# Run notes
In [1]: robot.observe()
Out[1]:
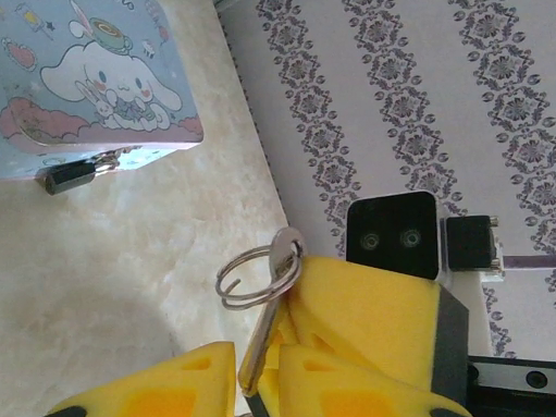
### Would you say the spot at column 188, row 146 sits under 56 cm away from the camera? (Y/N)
Y

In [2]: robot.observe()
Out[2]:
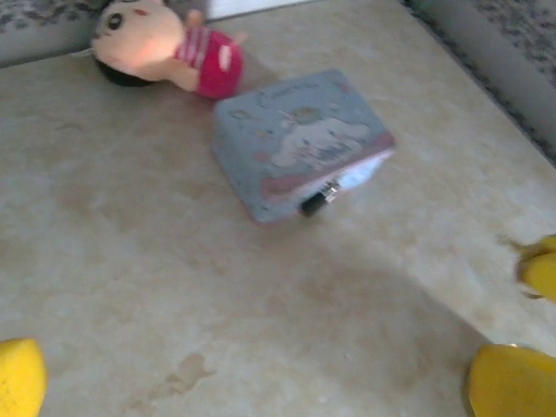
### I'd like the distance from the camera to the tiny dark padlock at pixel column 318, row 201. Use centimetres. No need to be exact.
about 48 cm

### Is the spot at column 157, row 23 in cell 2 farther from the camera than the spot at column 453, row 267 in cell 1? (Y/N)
Y

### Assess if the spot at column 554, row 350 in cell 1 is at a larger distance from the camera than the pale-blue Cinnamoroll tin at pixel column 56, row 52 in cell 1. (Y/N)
Y

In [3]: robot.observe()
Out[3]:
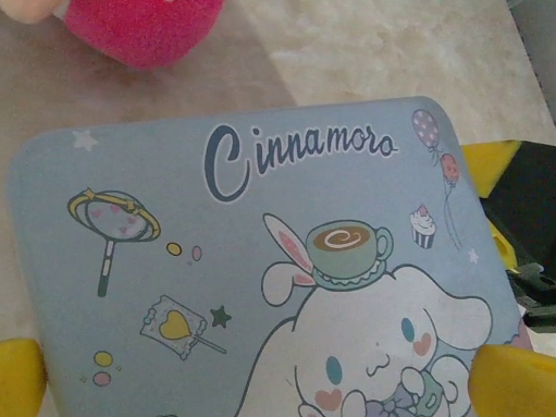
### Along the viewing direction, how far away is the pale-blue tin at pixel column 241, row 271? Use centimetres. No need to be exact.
about 12 cm

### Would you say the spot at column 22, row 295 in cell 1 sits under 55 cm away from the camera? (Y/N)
Y

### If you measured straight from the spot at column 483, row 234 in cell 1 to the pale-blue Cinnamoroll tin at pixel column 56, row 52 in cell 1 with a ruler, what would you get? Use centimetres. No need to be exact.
about 24 cm

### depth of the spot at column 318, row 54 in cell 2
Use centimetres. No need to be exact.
about 64 cm

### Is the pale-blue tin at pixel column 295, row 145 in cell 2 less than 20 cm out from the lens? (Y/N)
N

